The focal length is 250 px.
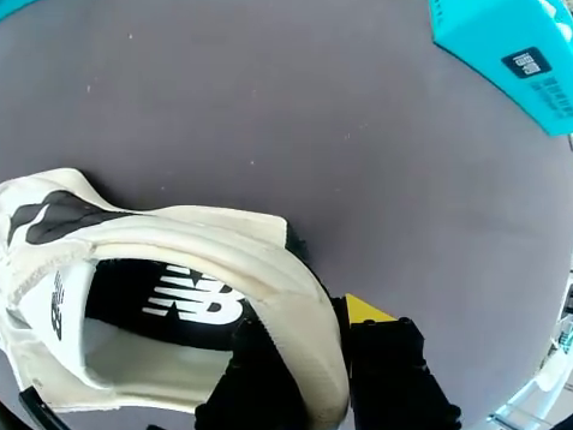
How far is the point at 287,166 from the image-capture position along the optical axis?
0.578ft

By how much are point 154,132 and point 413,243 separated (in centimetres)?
22.8

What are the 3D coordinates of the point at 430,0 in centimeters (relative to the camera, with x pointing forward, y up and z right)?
(18.7, 26.5, 16.2)

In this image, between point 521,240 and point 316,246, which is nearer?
point 316,246

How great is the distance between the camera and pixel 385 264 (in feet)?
0.646

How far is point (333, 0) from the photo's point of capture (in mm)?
172

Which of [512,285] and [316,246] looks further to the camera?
[512,285]

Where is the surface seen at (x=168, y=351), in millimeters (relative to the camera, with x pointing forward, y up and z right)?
(119, -78, -71)

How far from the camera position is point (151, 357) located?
11.8 centimetres

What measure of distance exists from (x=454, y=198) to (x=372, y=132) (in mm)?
112

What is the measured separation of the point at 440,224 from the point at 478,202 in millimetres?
69

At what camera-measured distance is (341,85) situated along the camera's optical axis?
0.590 feet

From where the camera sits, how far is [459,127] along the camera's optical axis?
0.682 ft

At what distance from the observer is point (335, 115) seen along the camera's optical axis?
18.1 centimetres

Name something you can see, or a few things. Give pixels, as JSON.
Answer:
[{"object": "dark insole", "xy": [168, 299]}]

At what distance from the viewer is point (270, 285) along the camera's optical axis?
77 mm

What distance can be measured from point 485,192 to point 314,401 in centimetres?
28.1

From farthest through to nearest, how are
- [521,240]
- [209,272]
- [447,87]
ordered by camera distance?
[521,240], [447,87], [209,272]
